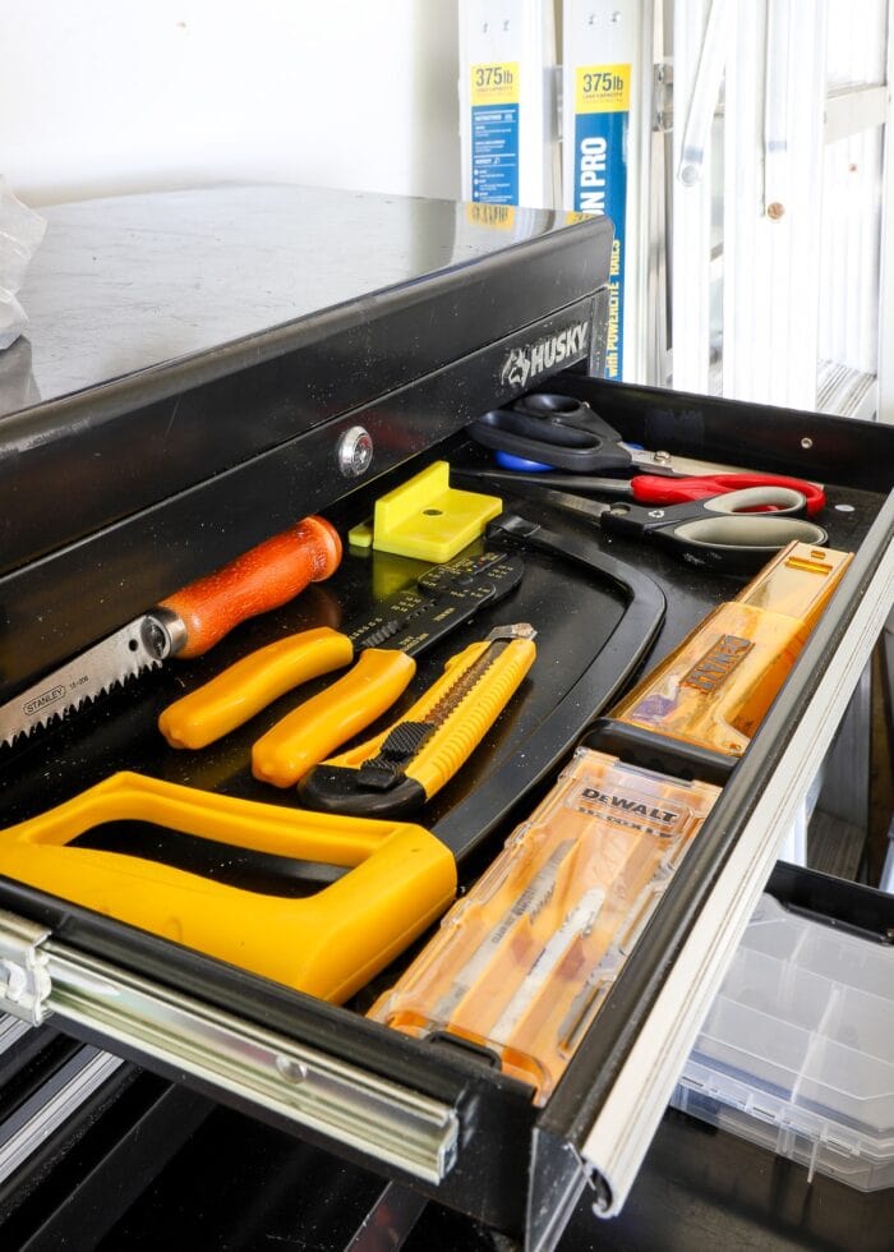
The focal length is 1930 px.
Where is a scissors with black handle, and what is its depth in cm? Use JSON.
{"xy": [602, 454], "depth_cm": 108.0}
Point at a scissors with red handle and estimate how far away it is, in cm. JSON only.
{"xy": [657, 484], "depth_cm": 106.0}
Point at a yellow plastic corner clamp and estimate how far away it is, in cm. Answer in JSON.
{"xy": [431, 516], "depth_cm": 102.5}
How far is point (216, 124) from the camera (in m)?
1.327
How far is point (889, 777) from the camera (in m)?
1.422
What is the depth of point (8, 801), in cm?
81.4
